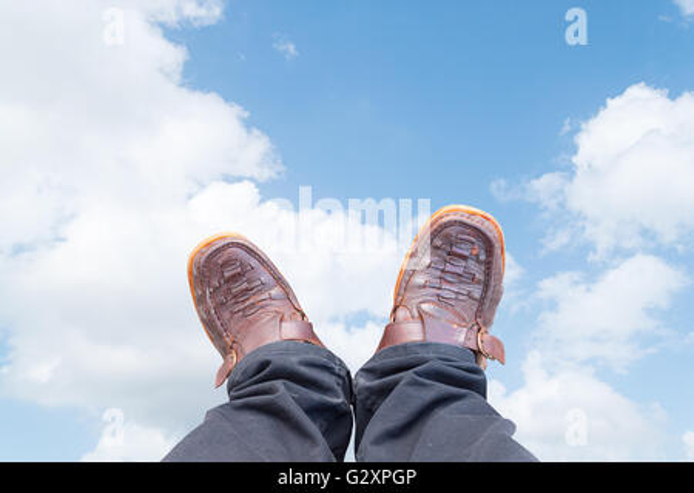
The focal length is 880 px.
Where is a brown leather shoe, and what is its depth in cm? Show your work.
Pixel: (451, 284)
Edges: (437, 341), (469, 207)
Span in pixels = √((469 - 437)² + (341 - 207)²) = 138 px
Actual span ≈ 16.6 cm
Distance from the camera = focal length × actual span / span in pixels = 880 × 16.6 / 138 = 105.9 cm
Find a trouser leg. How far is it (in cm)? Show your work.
Pixel: (278, 410)
Edges: (164, 458), (349, 379)
Span in pixels = √((349 - 164)² + (458 - 379)²) = 201 px
Actual span ≈ 18.5 cm
Distance from the camera = focal length × actual span / span in pixels = 880 × 18.5 / 201 = 81.0 cm
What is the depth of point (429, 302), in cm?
101.6
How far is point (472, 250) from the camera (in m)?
1.075
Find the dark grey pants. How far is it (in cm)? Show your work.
Pixel: (380, 401)
Edges: (207, 413), (506, 419)
Span in pixels = √((506 - 207)² + (419 - 413)²) = 299 px
Actual span ≈ 27.2 cm
Distance from the camera = focal length × actual span / span in pixels = 880 × 27.2 / 299 = 80.1 cm
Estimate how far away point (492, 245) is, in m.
1.072
